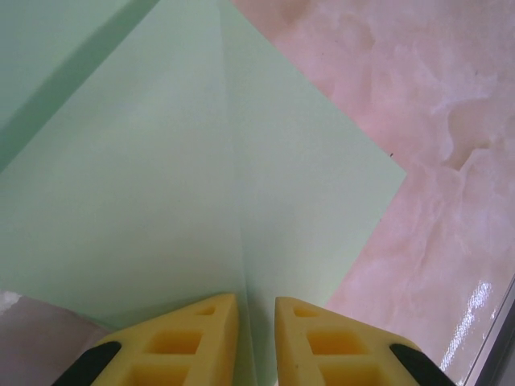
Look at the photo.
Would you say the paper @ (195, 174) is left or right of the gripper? left
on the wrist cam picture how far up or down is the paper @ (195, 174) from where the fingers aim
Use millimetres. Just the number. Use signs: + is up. 37
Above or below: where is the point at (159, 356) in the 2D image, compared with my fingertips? below
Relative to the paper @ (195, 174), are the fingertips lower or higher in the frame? lower
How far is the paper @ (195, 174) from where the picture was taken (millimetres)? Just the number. 92
